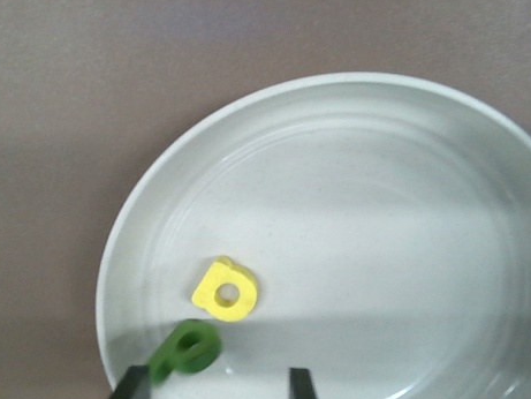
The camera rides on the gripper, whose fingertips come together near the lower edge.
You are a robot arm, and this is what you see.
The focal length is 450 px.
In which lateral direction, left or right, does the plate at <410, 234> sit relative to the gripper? Right
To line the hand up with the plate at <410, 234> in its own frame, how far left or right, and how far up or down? 79 mm right; 54 mm up
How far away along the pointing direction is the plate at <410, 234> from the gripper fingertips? 31 mm
